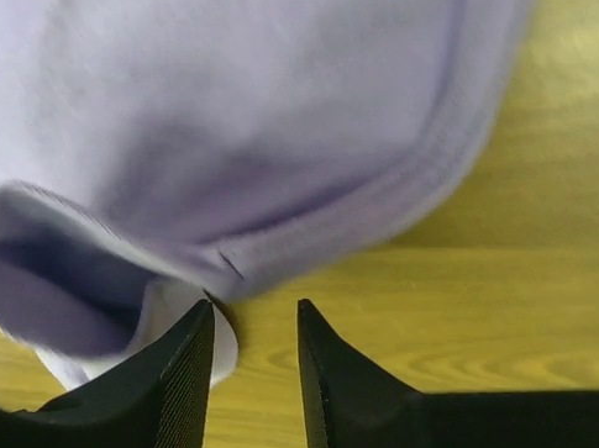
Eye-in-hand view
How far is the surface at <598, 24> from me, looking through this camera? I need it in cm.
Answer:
10.6 cm
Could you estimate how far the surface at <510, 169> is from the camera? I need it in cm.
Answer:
13.0 cm
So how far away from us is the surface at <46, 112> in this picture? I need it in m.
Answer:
0.159 m
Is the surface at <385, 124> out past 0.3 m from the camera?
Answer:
no
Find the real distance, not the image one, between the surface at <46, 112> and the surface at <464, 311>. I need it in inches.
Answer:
6.1 in
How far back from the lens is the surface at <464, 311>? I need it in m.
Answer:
0.164 m
